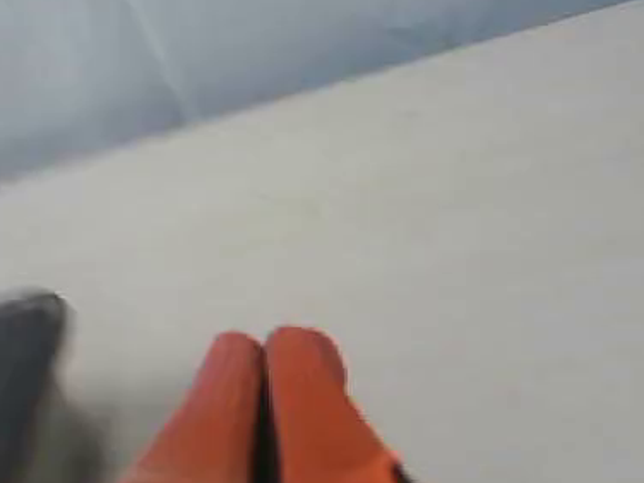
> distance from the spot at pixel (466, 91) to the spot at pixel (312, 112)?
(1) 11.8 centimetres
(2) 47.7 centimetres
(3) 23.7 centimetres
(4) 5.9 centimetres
1
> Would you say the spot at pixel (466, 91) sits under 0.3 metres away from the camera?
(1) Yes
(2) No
2
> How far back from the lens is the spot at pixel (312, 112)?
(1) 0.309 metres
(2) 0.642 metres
2
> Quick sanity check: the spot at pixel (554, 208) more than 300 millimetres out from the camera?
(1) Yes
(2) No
1
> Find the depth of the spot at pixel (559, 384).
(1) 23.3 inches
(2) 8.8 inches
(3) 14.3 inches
3
